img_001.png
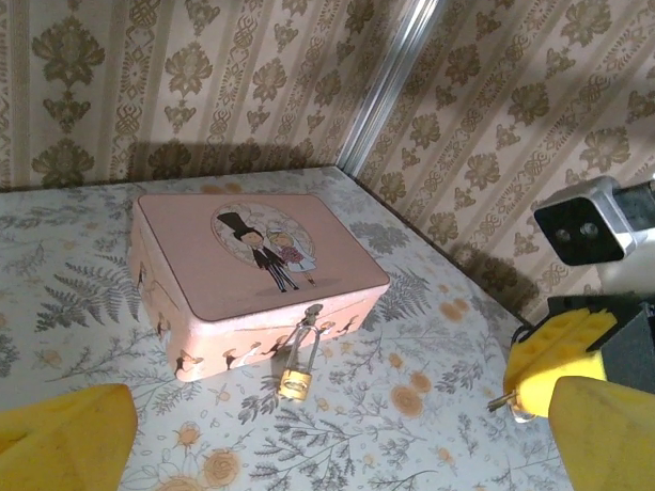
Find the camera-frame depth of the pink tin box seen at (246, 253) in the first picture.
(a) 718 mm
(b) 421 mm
(b)

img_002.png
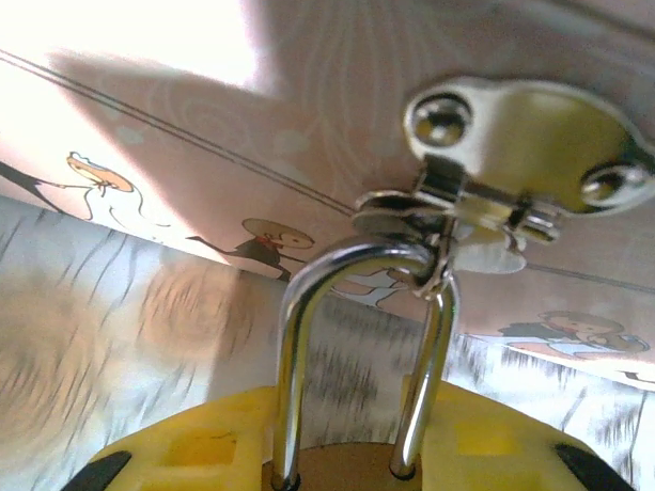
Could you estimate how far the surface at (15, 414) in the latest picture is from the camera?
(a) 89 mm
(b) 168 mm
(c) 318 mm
(a)

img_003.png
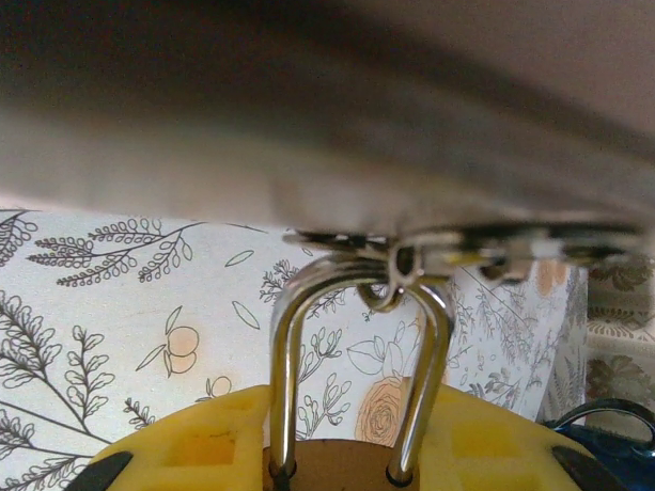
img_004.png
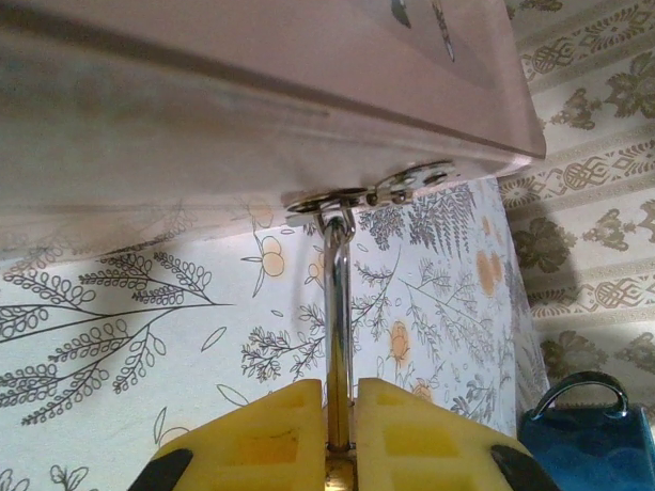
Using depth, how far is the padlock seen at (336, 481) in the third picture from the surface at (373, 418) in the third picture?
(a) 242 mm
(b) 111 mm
(b)

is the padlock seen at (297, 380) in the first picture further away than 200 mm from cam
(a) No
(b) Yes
(b)

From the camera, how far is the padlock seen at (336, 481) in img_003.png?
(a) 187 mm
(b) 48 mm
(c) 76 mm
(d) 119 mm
(c)

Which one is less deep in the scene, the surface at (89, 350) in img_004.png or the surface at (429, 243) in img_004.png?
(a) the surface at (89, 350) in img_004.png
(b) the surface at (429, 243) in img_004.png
(a)

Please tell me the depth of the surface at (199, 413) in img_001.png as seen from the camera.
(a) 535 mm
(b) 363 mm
(b)

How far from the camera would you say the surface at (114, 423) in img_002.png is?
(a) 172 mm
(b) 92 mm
(b)

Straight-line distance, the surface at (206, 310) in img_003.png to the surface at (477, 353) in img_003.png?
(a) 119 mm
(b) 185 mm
(b)

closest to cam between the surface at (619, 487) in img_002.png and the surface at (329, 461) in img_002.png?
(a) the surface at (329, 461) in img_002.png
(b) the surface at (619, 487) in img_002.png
(b)

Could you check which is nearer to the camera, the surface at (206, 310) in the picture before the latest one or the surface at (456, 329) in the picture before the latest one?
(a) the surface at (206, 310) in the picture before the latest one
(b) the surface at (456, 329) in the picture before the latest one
(a)

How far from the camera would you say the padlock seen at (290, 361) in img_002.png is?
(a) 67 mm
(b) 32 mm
(a)

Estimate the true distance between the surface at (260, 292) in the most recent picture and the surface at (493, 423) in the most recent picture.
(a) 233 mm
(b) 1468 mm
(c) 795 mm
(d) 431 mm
(a)

